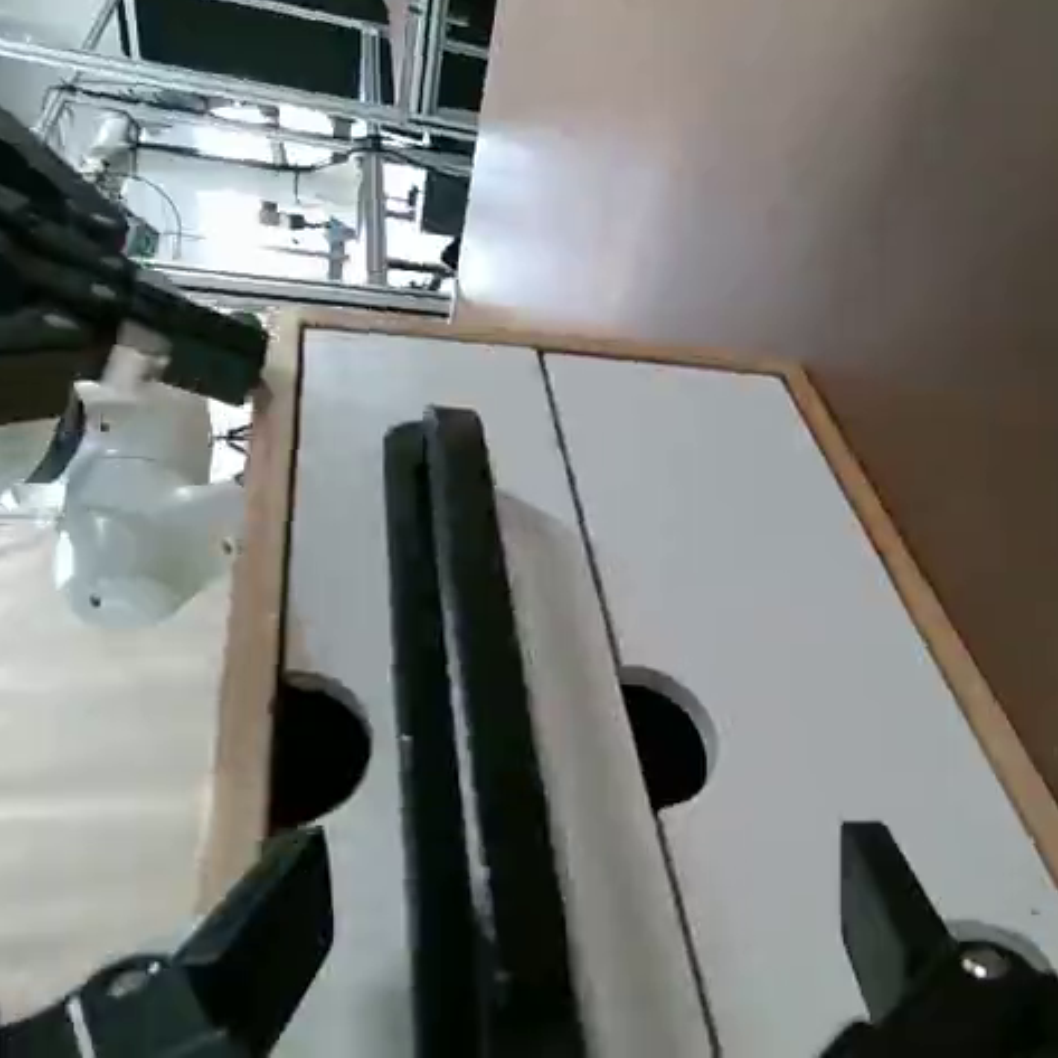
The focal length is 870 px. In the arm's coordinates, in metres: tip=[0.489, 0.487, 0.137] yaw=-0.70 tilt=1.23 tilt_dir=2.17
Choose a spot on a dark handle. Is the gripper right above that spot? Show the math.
Dark handle: at (466, 723)
Spot straight below the gripper: (593, 828)
Gap right in the image ~ -0.015 m
Gap up in the image ~ 0.018 m
Image right, in the arm's axes = (cos(yaw), sin(yaw)) = (cos(-0.70), sin(-0.70)) = (0.765, -0.644)
Image up, in the arm's axes = (-sin(yaw), cos(yaw)) = (0.644, 0.765)
Move = gap right * image right + gap up * image up = -0.015 * (0.765, -0.644) + 0.018 * (0.644, 0.765) = (0.000, 0.023) m
Target = tip + move = (0.489, 0.487) + (0.000, 0.023) = (0.489, 0.510) m
Length of the move = sqrt(0.000**2 + 0.023**2) = 0.023 m
Lined up (within 0.02 m)? 0.023 >= 0.02, so no
